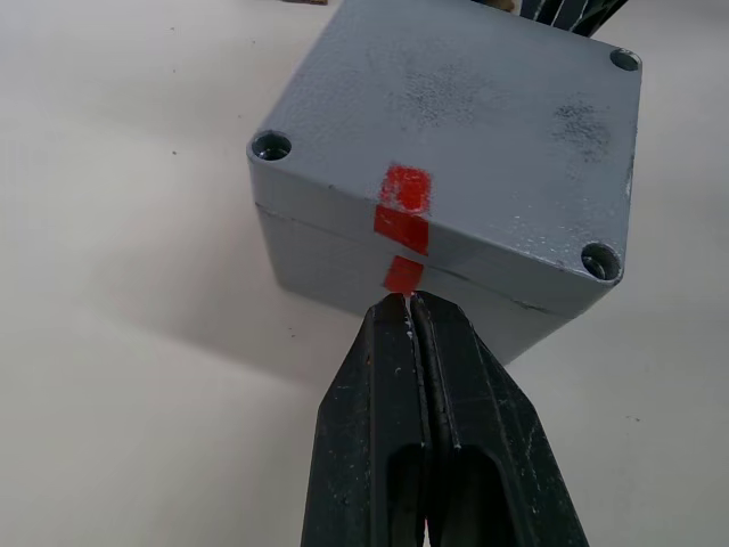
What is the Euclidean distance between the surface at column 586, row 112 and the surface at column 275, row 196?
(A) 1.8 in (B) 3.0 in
B
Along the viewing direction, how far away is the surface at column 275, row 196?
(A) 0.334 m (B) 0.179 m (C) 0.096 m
C
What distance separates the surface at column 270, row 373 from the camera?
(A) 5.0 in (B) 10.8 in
A
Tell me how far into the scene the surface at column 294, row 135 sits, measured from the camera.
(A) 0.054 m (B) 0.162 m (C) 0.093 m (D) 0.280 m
C
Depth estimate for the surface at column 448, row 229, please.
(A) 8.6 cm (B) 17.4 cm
A
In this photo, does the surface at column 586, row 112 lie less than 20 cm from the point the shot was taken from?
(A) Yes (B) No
A
